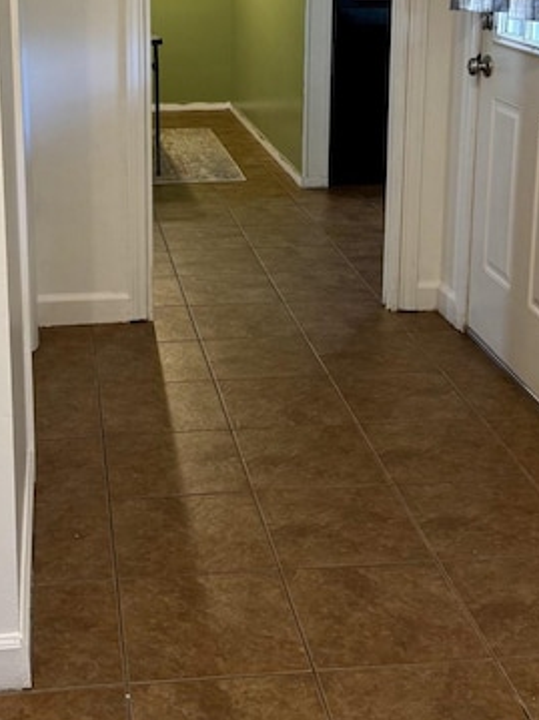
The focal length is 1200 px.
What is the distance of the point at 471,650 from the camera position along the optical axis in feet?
7.55

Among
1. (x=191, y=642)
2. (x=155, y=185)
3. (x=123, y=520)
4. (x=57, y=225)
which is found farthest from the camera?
(x=155, y=185)

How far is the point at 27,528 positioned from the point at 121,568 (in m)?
0.21

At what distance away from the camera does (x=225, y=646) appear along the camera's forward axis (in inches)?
89.8

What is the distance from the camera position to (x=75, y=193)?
3707 mm

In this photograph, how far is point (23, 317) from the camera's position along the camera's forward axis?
2.60m

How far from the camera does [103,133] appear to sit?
366 cm

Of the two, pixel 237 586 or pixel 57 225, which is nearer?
pixel 237 586

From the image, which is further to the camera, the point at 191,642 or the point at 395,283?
the point at 395,283

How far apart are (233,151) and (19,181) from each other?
4.09m

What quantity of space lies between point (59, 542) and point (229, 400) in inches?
33.2

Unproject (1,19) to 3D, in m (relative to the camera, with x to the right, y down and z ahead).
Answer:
(-0.46, -0.58, 1.97)

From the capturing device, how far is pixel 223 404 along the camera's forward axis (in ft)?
10.8

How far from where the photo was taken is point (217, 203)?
5.39m

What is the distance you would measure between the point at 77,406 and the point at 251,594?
1.01 metres

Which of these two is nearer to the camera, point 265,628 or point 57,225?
point 265,628

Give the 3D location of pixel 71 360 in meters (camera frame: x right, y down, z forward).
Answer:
(-0.59, 0.00, 3.57)

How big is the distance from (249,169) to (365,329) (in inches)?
96.1

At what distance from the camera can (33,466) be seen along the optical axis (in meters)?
2.85

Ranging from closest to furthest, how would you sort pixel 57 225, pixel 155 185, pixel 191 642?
pixel 191 642 < pixel 57 225 < pixel 155 185

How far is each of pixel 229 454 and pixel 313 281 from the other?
1.41 m

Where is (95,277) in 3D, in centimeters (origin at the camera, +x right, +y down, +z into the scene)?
(-56, -26, 383)

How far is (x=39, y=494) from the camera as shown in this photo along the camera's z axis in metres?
2.79
